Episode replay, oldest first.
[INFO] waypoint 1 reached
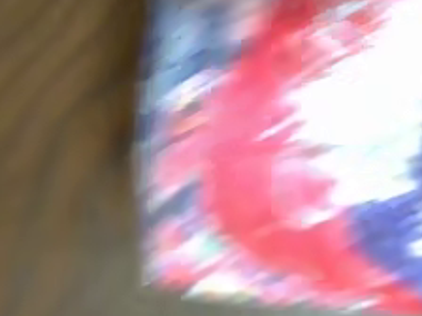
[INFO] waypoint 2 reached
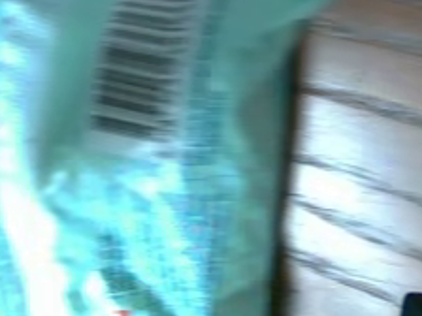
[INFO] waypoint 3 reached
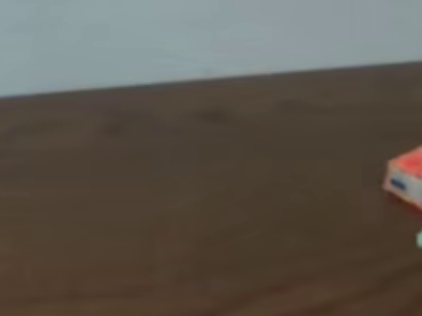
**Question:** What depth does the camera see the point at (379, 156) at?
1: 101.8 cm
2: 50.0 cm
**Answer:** 2

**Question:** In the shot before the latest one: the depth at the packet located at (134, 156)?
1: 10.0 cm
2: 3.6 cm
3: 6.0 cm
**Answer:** 1

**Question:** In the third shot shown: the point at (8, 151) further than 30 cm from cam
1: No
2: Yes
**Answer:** 2

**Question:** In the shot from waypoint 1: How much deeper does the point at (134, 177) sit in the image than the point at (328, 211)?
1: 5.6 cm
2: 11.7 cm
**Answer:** 1

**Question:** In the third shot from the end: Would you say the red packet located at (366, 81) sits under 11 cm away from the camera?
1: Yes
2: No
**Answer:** 2

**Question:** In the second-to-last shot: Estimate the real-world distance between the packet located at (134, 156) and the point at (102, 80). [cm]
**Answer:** 1.4 cm

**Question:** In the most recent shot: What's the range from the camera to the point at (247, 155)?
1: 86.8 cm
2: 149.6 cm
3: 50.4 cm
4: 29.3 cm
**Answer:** 3

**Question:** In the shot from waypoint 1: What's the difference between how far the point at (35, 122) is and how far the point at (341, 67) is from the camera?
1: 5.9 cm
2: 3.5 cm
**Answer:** 1

